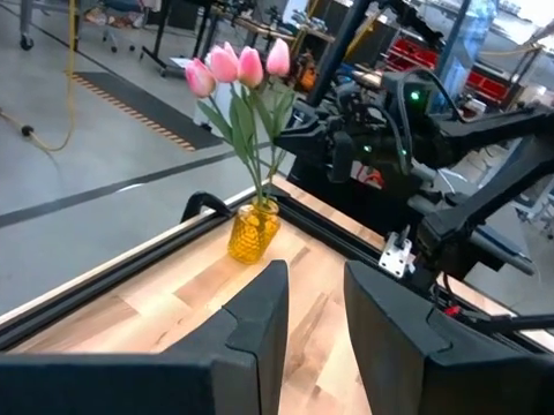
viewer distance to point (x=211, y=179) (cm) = 277.7
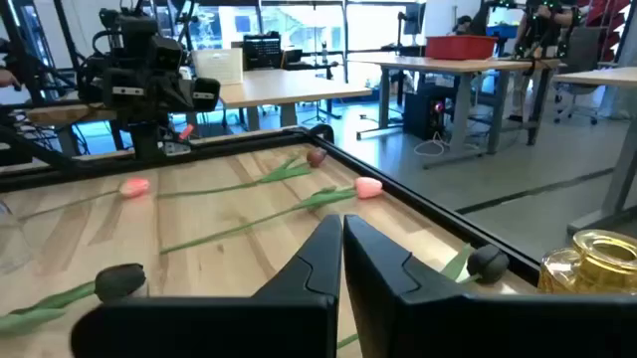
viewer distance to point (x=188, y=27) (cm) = 310.5
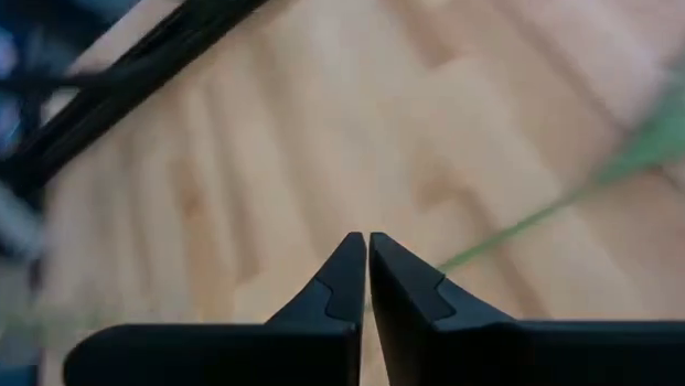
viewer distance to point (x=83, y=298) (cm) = 39.7
